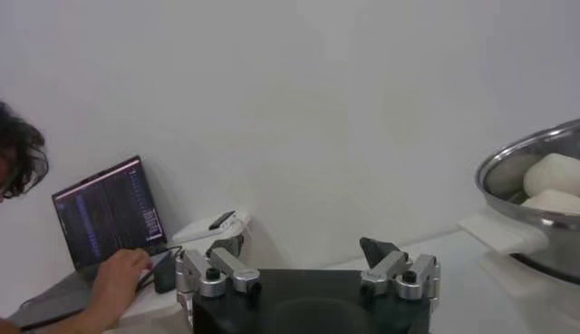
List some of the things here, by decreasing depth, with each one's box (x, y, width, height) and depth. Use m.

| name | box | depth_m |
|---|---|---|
| laptop | [9, 156, 158, 174] | 0.835 |
| white electronic device | [172, 211, 79, 33] | 0.722 |
| silver metal pot | [476, 119, 104, 165] | 0.422 |
| white radish | [524, 153, 56, 44] | 0.384 |
| white radish | [522, 189, 58, 25] | 0.325 |

